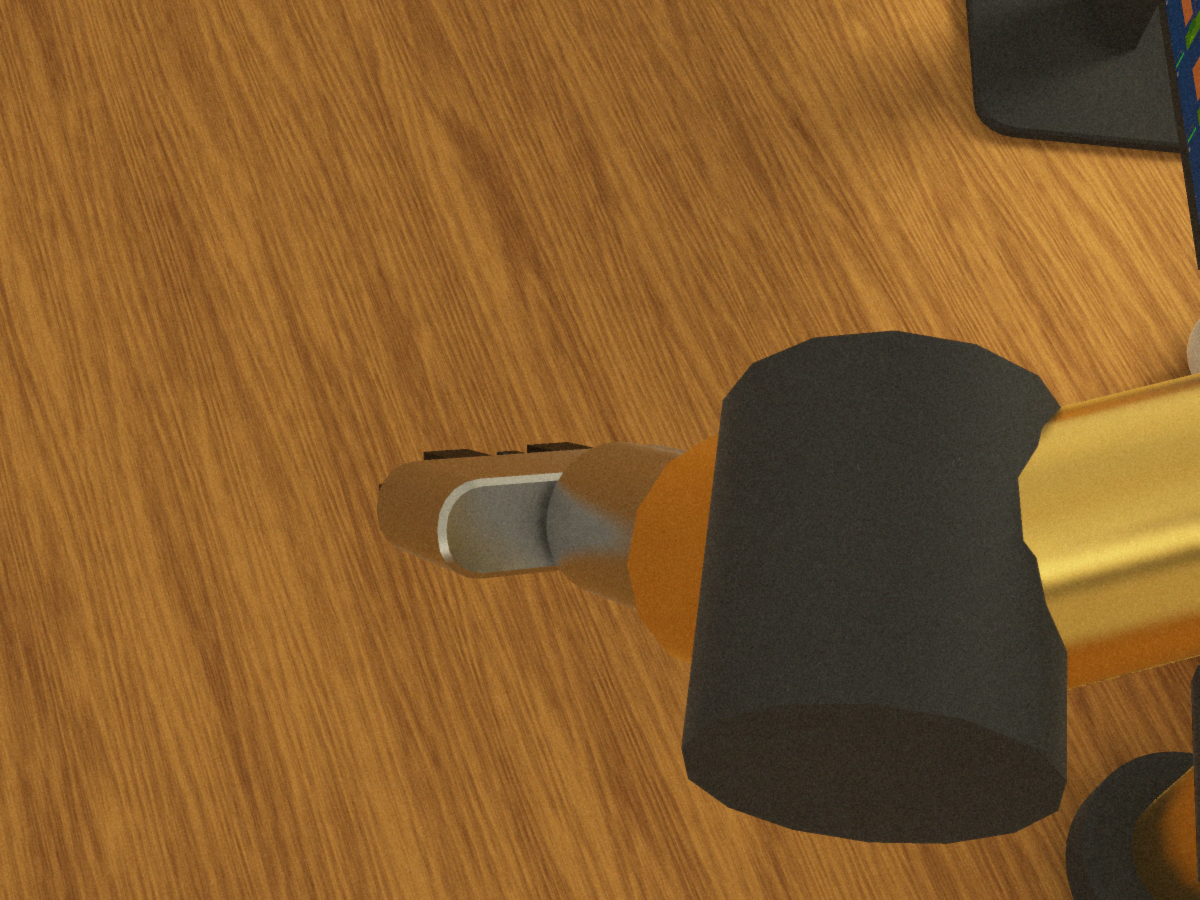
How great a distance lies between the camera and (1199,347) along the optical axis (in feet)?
3.516

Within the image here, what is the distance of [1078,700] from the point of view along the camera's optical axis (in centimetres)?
99.4

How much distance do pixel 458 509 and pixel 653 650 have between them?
45.5 centimetres

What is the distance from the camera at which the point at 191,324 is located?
1064mm

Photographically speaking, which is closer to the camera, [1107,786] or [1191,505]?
[1191,505]

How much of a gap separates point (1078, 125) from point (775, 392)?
832 millimetres

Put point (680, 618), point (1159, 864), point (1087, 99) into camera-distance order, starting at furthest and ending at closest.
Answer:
point (1087, 99)
point (1159, 864)
point (680, 618)

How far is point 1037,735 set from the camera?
391 millimetres

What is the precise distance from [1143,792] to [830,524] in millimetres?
599

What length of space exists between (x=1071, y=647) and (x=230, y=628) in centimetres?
63.7

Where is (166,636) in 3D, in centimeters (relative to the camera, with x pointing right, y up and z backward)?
(-23.6, -10.2, -96.4)

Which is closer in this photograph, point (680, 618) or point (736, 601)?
point (736, 601)

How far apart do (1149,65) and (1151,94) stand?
2.7cm

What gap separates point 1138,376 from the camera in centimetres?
110.8

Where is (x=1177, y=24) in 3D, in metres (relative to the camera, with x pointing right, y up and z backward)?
(0.345, 0.255, -1.058)

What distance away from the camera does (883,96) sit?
3.950 ft

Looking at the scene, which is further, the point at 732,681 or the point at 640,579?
the point at 640,579

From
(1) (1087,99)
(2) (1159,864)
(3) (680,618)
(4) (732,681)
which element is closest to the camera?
(4) (732,681)

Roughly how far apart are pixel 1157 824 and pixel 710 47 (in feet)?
1.978

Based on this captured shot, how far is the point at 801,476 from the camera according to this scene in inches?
16.36

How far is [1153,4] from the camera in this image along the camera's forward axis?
1194mm

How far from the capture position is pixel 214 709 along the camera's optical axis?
94.6 centimetres

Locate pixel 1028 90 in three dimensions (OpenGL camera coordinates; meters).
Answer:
(0.292, 0.245, -1.205)
